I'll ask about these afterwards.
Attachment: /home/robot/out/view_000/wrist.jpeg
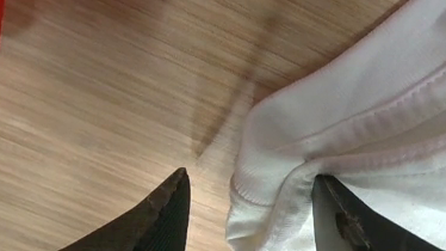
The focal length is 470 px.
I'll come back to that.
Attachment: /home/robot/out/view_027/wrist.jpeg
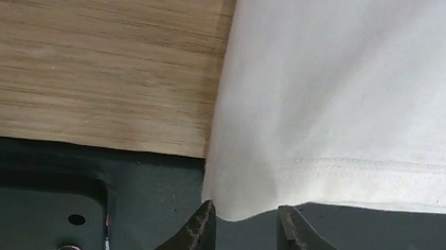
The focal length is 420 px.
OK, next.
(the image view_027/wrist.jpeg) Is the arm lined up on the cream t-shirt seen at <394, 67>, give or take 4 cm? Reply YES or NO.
NO

